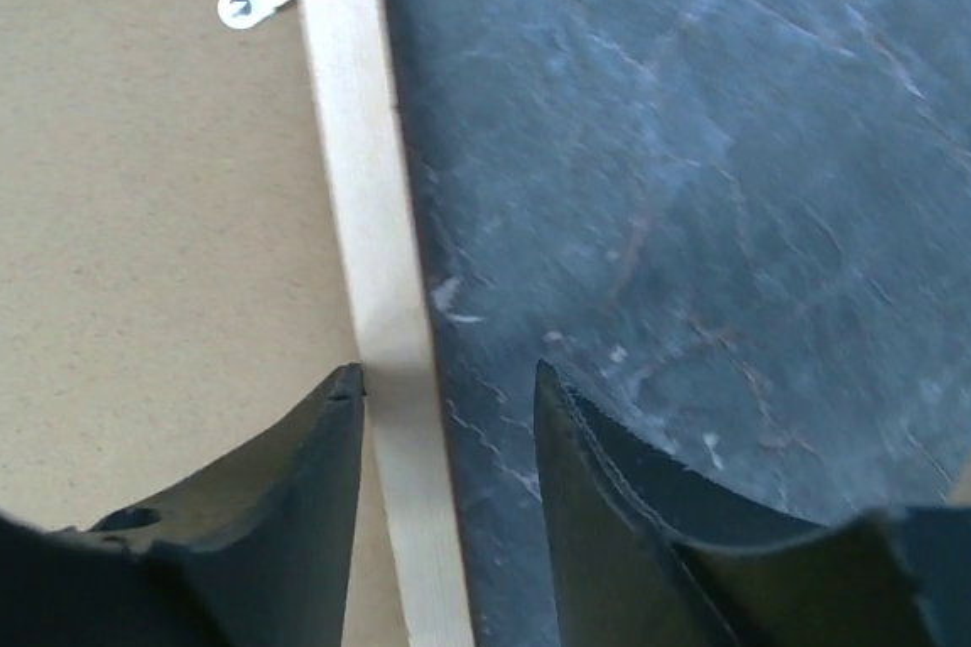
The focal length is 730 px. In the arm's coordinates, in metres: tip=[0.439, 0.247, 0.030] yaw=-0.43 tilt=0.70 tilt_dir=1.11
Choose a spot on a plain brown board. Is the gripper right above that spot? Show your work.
Plain brown board: at (44, 291)
Going straight down, the gripper lands at: (448, 353)
Gap right in the picture ≈ -0.090 m
Gap up in the picture ≈ 0.016 m
Picture right, in the arm's axes = (cos(yaw), sin(yaw)) = (cos(-0.43), sin(-0.43)) = (0.909, -0.417)
Picture up, in the arm's axes = (-sin(yaw), cos(yaw)) = (0.417, 0.909)
Move = gap right × picture right + gap up × picture up = -0.090 × (0.909, -0.417) + 0.016 × (0.417, 0.909) = (-0.075, 0.052) m
New position = tip + move = (0.439, 0.247) + (-0.075, 0.052) = (0.364, 0.299) m
Length of the move = √((-0.075)² + 0.052²) = 0.091 m
Lined up (within 0.02 m)? 0.091 ≥ 0.02, so no
